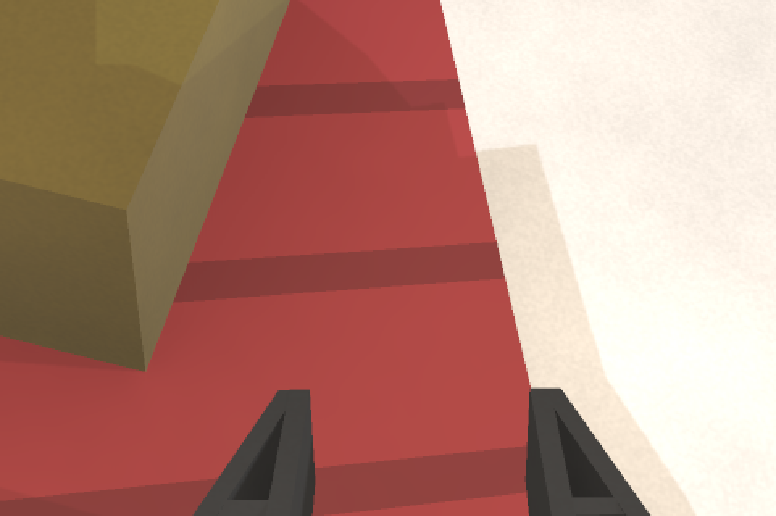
Q1. In order to align with the block, should the arm translate left or right?
A1. Left

Q2. What's the forward offset of the point at column 589, row 316 from the fingertips along the tool axis? No need to be exact.
A2. 4 centimetres

Q3. which direction should the robot hand go, and how much, to face the point at column 45, row 171 straight on
No need to be exact.
A3. Left by 4 centimetres, up by 3 centimetres

Q4. How big is the gap between the gripper tips and the point at column 289, row 5? No need to be exact.
A4. 9 centimetres

Q5. How far should the fingers shift up or down, in the wrist frame, to be in line with the block? No need to be exact.
A5. Up by 3 centimetres

Q6. What's the remaining forward stroke to the block? No need to be exact.
A6. 3 centimetres

Q7. If you want to line up with the point at column 589, row 316, is it a left or a right move?
A7. Right

